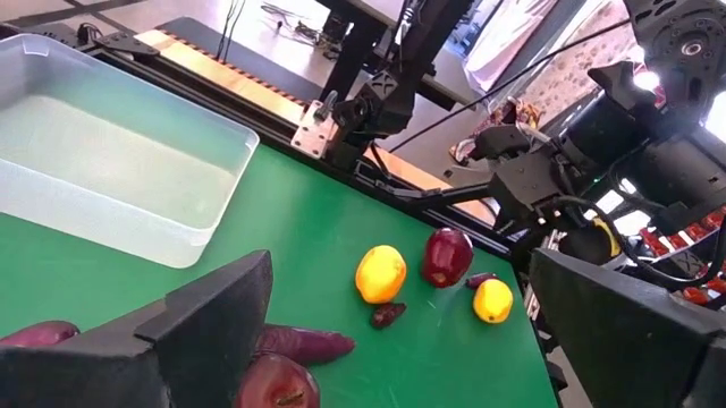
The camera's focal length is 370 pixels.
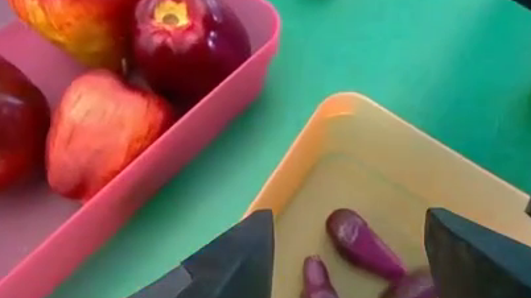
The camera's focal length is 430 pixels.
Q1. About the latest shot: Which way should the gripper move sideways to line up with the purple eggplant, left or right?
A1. right

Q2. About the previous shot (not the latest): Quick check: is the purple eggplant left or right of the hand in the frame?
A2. left

